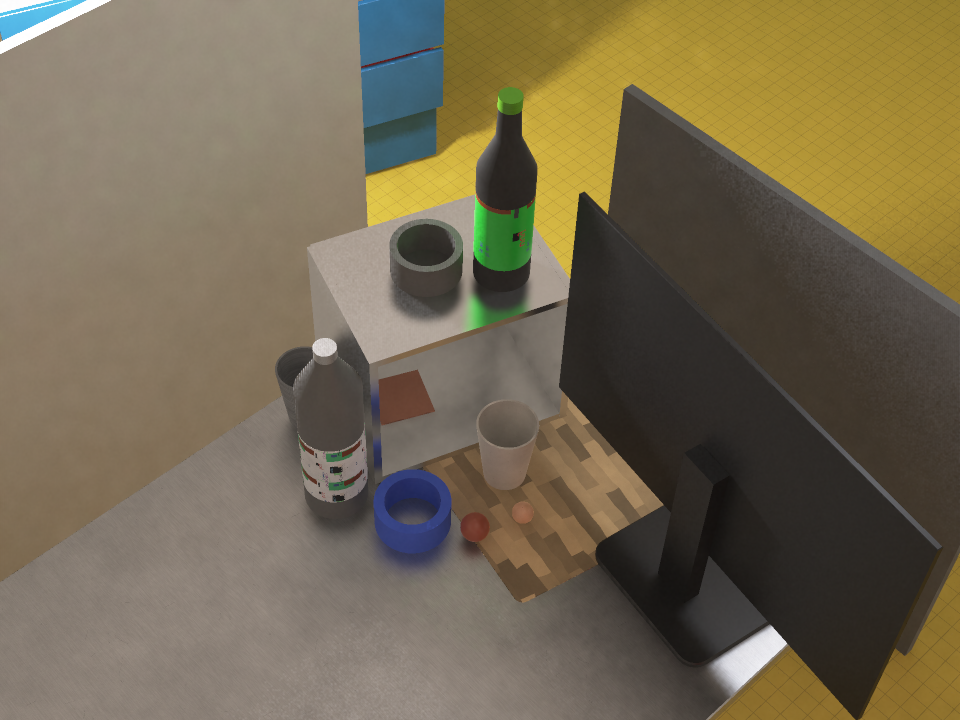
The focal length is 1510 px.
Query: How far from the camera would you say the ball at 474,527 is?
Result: 6.6ft
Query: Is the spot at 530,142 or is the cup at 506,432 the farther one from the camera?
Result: The spot at 530,142
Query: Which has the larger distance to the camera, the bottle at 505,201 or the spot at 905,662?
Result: The spot at 905,662
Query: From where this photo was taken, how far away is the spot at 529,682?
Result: 6.3ft
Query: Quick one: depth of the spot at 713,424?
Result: 5.8ft
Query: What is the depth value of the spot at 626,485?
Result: 6.9ft
